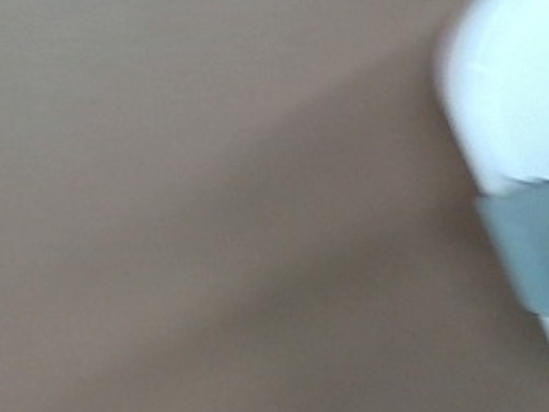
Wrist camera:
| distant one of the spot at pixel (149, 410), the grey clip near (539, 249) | spot at pixel (149, 410) |
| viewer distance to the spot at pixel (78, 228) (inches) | 20.2 |
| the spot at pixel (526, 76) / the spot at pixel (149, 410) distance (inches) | 12.6 |
